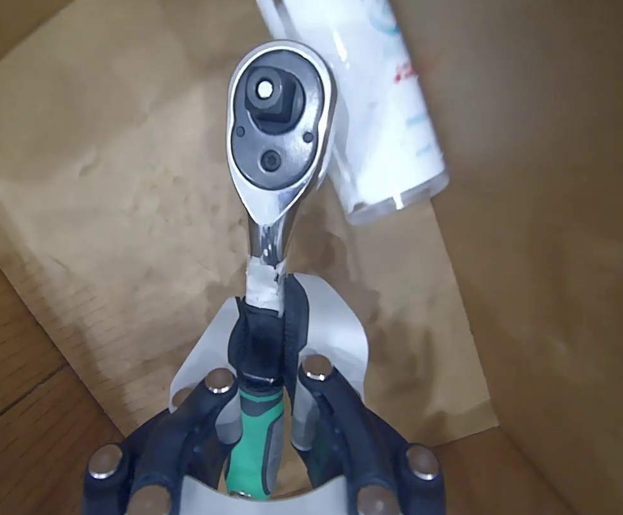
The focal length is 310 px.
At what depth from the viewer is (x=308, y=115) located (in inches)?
3.49

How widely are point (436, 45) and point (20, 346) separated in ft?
0.74

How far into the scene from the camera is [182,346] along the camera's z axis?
162 mm

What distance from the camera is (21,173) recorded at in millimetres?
137

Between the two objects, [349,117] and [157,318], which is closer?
[349,117]

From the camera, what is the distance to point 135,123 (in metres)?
0.14

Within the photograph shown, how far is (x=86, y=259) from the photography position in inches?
5.85

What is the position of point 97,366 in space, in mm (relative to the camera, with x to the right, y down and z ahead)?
(-124, 64, 162)

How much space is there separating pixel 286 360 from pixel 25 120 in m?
0.17

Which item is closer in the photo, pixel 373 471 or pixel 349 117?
pixel 373 471

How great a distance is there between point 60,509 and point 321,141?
0.20m

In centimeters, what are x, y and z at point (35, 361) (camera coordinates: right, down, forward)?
(-15.1, 5.6, 14.7)

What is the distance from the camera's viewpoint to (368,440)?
0.07m

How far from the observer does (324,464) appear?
76mm

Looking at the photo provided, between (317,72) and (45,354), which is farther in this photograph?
(45,354)

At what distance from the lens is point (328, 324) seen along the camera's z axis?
0.10 m

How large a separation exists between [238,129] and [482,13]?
0.07 metres
